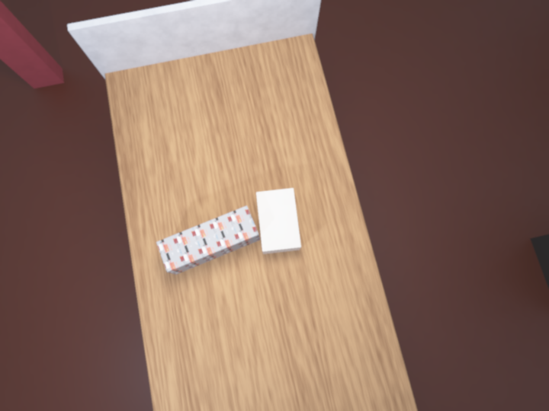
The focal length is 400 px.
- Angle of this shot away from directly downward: 13 degrees
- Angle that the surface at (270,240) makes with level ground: 0 degrees
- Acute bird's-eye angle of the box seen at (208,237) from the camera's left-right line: 23 degrees
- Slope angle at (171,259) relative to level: 0 degrees
